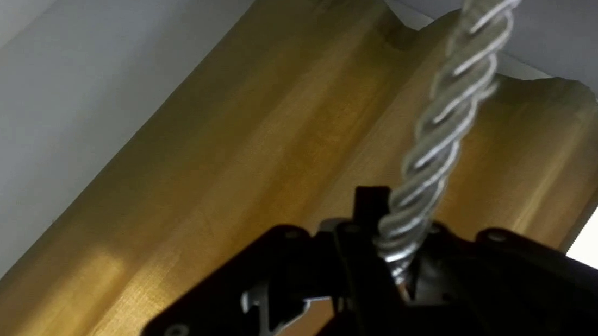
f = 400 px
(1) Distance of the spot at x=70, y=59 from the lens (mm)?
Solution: 1341 millimeters.
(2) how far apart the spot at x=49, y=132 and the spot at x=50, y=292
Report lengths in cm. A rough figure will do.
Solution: 58 centimeters.
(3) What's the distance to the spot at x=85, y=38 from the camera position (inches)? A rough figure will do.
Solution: 54 inches.
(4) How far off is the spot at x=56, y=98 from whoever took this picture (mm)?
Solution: 1284 millimeters.
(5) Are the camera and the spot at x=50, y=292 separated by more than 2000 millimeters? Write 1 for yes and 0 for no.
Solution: 0
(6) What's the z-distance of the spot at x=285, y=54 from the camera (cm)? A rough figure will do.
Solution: 111 centimeters.
